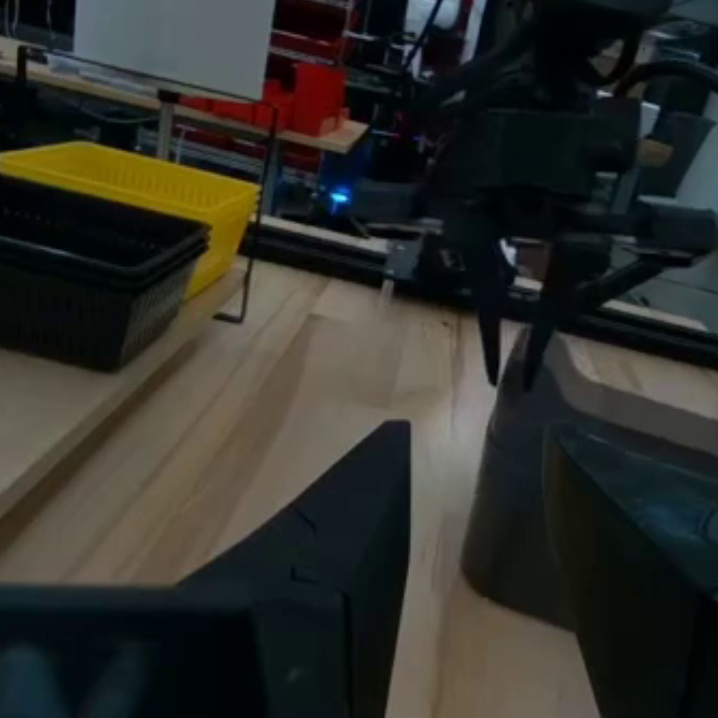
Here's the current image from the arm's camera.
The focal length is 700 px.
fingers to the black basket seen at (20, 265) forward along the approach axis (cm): 23.6
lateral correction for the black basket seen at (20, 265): left
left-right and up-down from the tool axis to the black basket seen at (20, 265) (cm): left 21.1 / down 2.8
